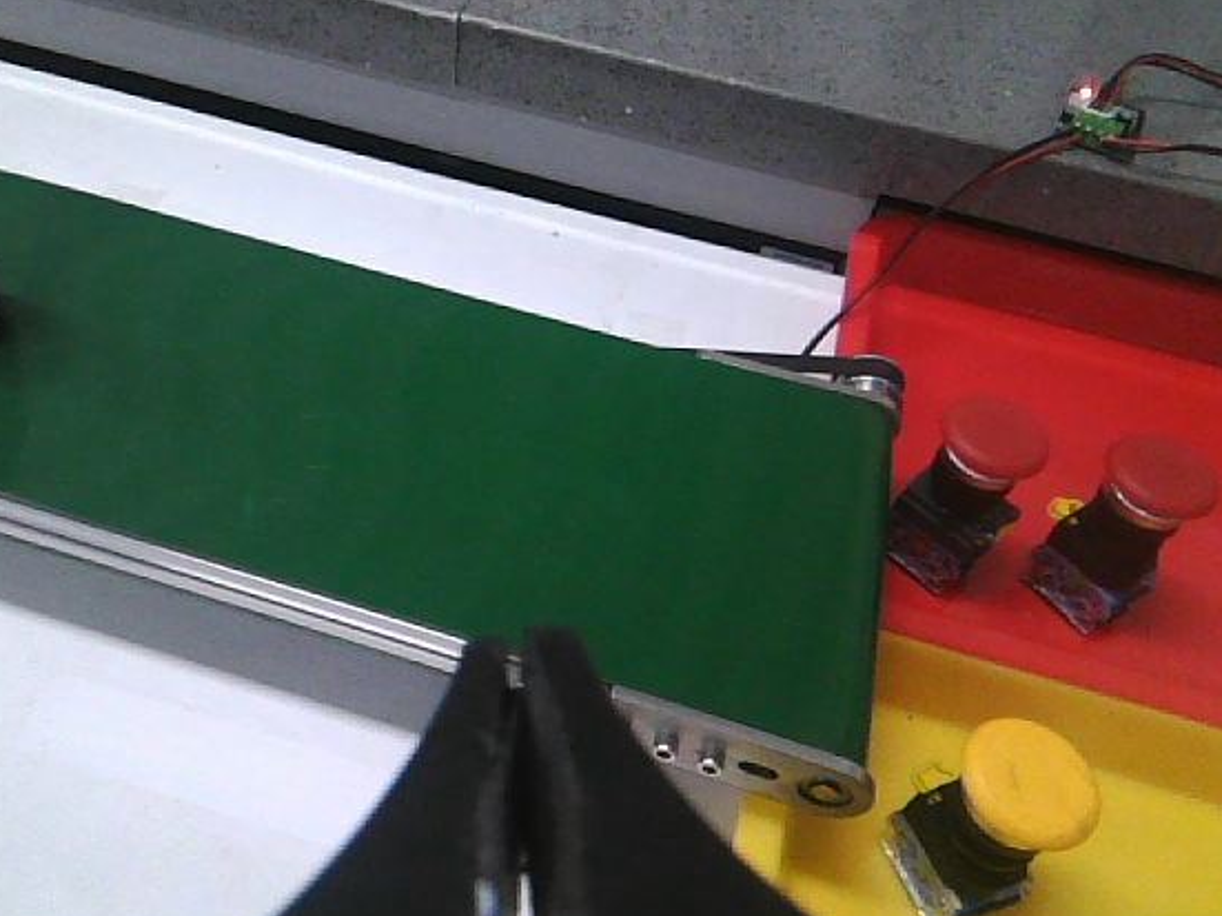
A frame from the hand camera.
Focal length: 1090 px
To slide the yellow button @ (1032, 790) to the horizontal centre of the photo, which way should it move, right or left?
left
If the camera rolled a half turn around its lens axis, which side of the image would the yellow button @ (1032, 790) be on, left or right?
left
